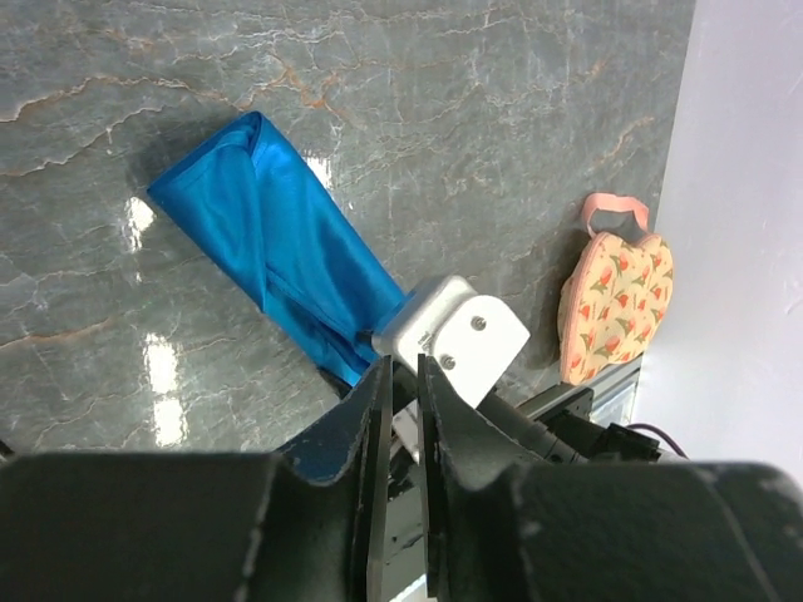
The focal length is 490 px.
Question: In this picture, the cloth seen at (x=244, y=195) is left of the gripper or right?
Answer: Left

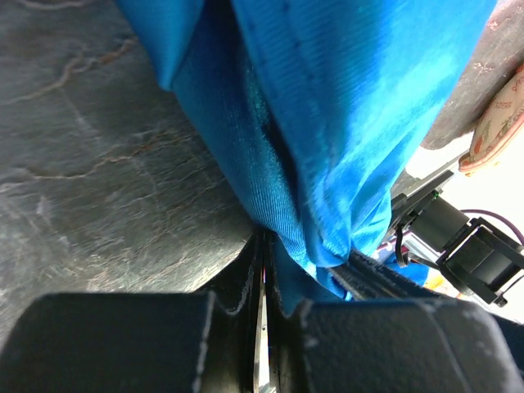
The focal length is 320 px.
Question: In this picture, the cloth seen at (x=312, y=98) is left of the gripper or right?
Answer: Right

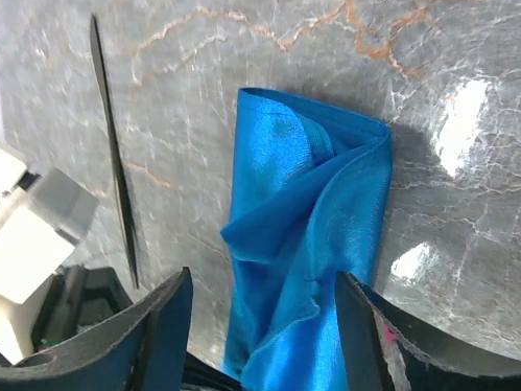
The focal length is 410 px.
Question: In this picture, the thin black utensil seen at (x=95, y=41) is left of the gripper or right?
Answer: Left

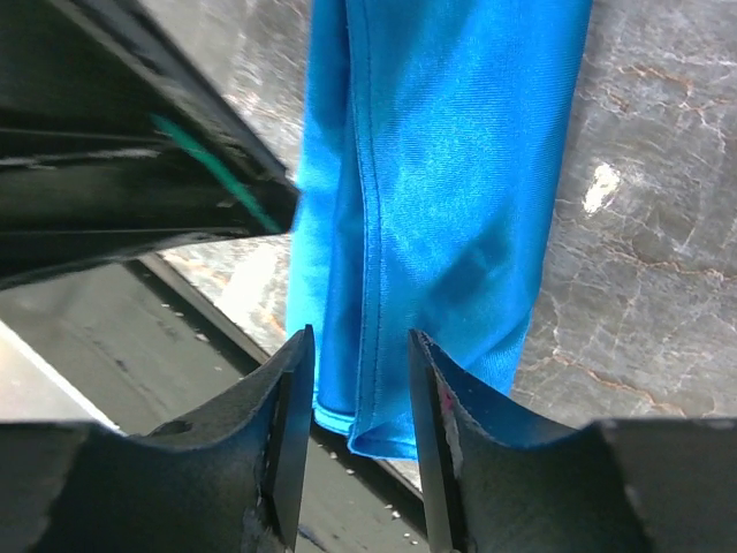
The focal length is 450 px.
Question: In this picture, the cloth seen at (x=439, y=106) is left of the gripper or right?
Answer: Right

